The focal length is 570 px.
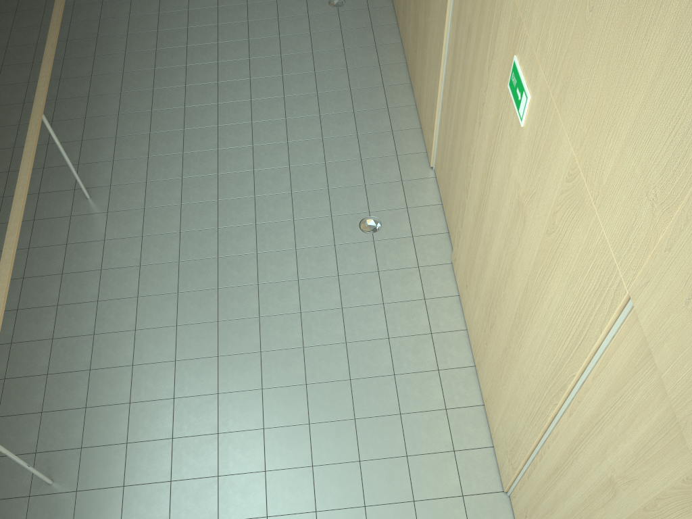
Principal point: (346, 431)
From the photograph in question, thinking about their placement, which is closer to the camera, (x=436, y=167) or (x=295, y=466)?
(x=295, y=466)

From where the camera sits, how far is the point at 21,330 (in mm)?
4503

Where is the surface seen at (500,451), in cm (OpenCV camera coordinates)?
(101, 13, 374)

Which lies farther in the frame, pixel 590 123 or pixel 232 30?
pixel 232 30

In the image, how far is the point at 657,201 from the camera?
5.55 feet

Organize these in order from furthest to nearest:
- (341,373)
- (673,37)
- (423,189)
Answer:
1. (423,189)
2. (341,373)
3. (673,37)

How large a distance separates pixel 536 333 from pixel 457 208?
1911 mm

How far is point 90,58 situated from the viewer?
596 centimetres

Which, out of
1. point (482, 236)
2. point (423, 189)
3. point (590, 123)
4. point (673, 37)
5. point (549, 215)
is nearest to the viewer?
point (673, 37)

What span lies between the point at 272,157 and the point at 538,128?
3.29m

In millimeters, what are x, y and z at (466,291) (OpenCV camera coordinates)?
(882, -1022, 4198)

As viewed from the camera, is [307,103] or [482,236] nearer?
[482,236]

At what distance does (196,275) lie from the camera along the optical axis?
4.66 m

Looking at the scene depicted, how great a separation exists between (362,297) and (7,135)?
3.95 metres

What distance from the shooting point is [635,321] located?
6.39 feet

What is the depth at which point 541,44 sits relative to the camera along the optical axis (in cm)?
240

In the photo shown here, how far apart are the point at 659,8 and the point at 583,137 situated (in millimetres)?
538

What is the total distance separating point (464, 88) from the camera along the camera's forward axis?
378 cm

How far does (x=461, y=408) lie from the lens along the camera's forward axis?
4.04 metres

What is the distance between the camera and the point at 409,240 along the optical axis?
186 inches

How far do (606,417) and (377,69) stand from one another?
497cm

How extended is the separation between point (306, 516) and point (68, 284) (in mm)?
2825

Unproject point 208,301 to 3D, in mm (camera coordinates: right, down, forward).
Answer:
(-1088, -1031, 4544)
